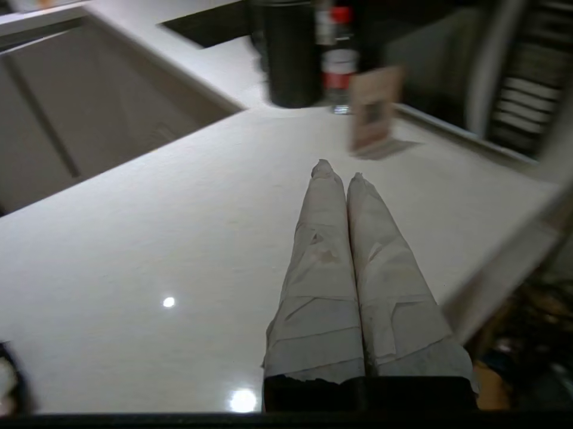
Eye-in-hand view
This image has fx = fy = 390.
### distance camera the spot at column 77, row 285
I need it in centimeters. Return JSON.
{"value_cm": 55.6}

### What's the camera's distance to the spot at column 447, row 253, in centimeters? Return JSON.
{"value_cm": 55.7}

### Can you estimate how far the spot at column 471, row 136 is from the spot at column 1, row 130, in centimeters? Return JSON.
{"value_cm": 182.6}

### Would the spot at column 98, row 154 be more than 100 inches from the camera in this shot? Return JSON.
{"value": false}

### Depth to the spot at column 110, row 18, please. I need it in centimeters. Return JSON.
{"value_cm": 151.0}

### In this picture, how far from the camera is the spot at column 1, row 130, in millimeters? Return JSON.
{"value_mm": 1672}

